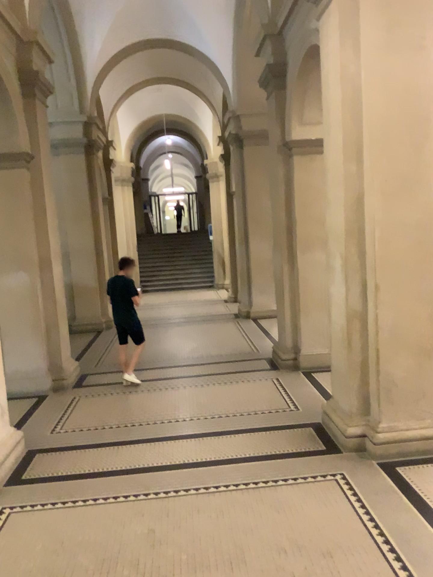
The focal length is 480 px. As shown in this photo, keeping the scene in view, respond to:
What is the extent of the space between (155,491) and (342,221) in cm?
277

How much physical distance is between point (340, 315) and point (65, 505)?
2.81 metres

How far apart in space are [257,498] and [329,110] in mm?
3295

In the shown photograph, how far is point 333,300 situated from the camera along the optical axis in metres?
4.54

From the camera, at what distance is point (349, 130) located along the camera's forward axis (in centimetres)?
408

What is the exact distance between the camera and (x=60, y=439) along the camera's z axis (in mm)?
4828

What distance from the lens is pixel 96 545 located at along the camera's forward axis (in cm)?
317

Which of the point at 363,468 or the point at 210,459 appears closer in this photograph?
the point at 363,468

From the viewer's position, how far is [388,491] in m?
3.59

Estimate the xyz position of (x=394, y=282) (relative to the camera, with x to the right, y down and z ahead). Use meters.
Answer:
(1.51, -0.04, 4.06)

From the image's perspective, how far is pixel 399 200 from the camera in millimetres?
3971

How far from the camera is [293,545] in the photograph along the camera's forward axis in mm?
3051

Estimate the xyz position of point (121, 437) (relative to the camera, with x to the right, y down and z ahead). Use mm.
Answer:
(-965, 1519, 4820)

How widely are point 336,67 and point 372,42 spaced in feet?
1.14

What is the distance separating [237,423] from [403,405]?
5.46ft

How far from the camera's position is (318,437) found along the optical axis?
4543 mm

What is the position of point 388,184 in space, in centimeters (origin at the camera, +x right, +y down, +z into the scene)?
(142, -85, 399)

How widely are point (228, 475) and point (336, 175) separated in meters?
2.78

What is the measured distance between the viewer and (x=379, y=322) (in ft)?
13.8
